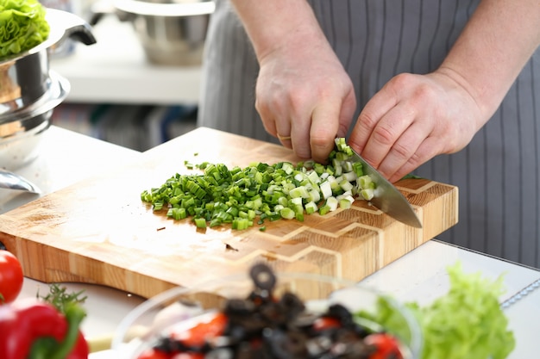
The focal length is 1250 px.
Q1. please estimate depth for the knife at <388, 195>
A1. 1.20 meters

